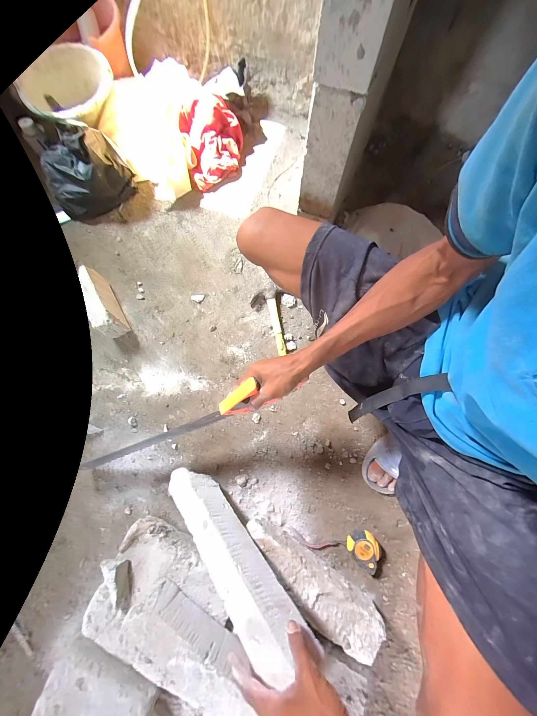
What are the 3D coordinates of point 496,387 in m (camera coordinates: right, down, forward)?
(0.191, 0.024, 0.208)

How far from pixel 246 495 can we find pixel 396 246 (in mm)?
709

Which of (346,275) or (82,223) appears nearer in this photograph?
(346,275)

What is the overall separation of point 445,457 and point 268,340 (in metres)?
0.455

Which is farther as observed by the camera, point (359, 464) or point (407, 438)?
point (359, 464)

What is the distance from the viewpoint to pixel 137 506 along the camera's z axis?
59.3 cm

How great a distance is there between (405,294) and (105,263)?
2.707ft

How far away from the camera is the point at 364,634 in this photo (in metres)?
0.449

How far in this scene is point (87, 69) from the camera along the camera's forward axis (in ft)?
2.661

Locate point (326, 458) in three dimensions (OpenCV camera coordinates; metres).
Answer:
(0.143, 0.246, 0.605)

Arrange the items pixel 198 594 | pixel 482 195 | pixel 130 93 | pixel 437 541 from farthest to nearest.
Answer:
pixel 130 93
pixel 198 594
pixel 437 541
pixel 482 195

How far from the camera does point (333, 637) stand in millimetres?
452

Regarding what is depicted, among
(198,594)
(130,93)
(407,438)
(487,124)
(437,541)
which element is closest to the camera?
(437,541)

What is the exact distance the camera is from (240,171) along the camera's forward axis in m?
0.822

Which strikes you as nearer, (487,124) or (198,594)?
(198,594)

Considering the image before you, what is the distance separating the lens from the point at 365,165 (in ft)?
2.755

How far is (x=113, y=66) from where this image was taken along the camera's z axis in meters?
0.808

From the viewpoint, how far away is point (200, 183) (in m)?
0.793

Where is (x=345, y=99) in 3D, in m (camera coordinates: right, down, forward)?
(0.103, -0.348, 0.333)

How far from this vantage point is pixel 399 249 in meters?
0.622

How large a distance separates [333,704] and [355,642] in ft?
0.770

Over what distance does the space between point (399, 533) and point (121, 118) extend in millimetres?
1577

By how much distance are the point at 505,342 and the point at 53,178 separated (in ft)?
3.665
